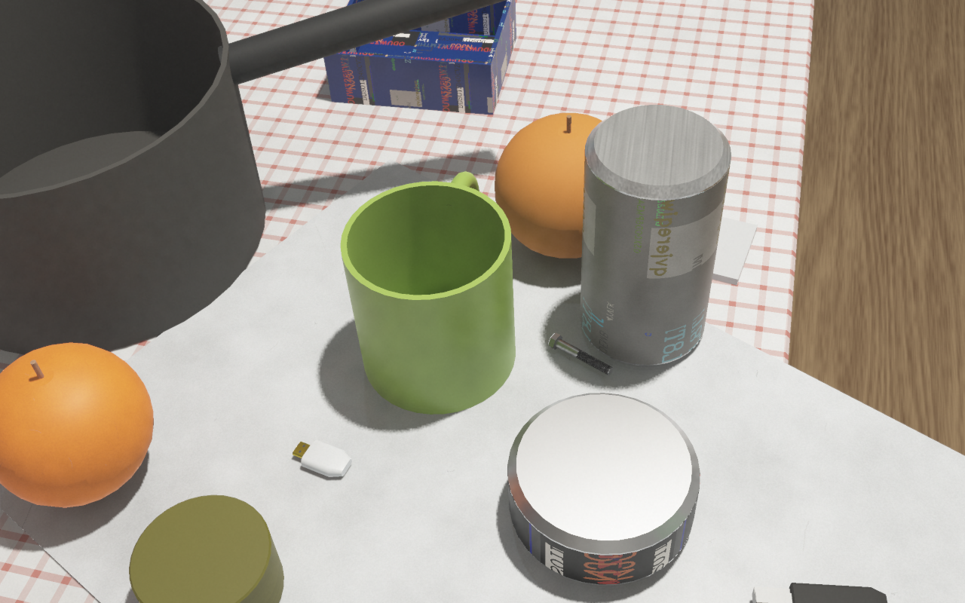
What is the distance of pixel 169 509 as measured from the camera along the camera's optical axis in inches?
18.37

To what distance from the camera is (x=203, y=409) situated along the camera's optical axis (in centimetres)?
54.3

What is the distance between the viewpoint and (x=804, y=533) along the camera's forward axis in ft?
1.570

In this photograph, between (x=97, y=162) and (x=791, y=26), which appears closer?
(x=97, y=162)

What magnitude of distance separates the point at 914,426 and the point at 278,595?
119.0cm

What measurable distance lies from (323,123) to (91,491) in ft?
1.028

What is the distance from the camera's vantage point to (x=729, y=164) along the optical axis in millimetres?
473

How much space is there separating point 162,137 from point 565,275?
22.7 centimetres

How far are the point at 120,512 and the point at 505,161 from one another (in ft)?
0.867

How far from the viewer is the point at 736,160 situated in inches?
25.91

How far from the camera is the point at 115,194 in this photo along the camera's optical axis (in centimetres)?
50.8

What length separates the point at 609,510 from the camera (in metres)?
0.451

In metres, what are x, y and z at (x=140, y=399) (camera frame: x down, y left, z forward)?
(0.046, 0.158, 0.491)

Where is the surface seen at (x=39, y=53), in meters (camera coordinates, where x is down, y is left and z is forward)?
(-0.151, 0.270, 0.648)

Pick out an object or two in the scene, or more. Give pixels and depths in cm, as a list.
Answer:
- can (650, 231): 47.5 cm

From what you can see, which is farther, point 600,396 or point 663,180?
point 600,396

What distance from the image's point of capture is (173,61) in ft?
2.135

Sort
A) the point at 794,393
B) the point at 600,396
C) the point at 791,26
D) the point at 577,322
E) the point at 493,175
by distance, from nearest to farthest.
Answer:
the point at 600,396, the point at 794,393, the point at 577,322, the point at 493,175, the point at 791,26
